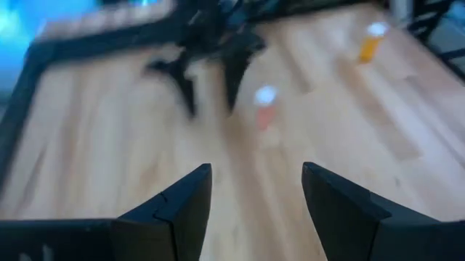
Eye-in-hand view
### Which edge of the image, right or left, should be trimmed inward to remove the white cap located at (265, 94) while keeping the small orange medicine bottle located at (376, 31)?
left

### In the camera's view, which way would the small orange medicine bottle located at (376, 31) need to slide to line up with the white cap located at (265, 94): left or right?
left

